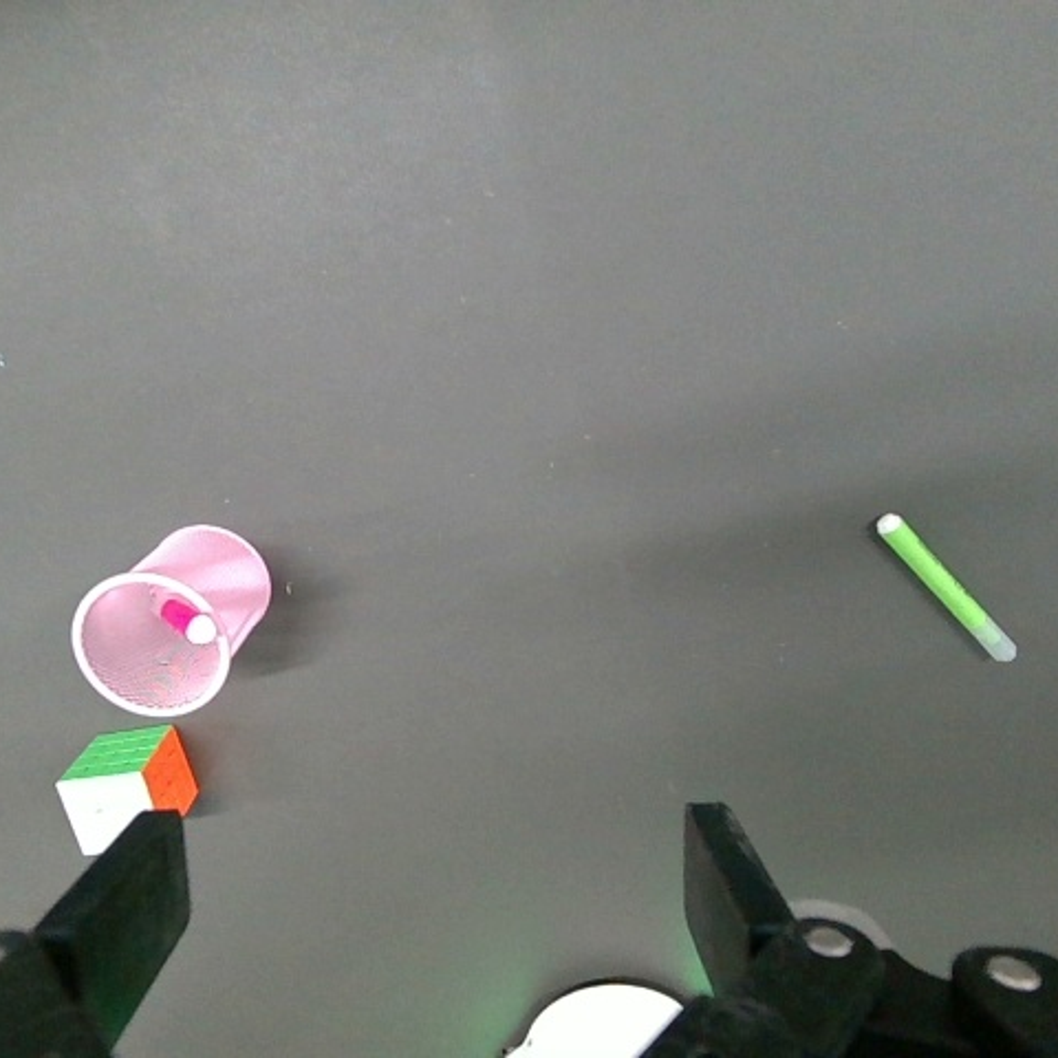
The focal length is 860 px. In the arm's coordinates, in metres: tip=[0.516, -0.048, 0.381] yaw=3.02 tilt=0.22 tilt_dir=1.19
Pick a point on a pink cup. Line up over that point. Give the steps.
Pink cup: pixel (234, 580)
Going straight down, the gripper lands at: (510, 453)
Offset right in the image: about -0.170 m
Offset up in the image: about -0.071 m
Image right, in the arm's axes = (cos(yaw), sin(yaw)) = (cos(3.02), sin(3.02)) = (-0.993, 0.121)
Image up, in the arm's axes = (-sin(yaw), cos(yaw)) = (-0.121, -0.993)
Move = offset right * image right + offset up * image up = -0.170 * (-0.993, 0.121) + (-0.071) * (-0.121, -0.993) = (0.177, 0.050) m
Goal = tip + move = (0.516, -0.048) + (0.177, 0.050) = (0.693, 0.002) m
Length of the move = sqrt(0.177^2 + 0.050^2) = 0.184 m
Already lined up (within 0.02 m)? 0.184 >= 0.02, so no
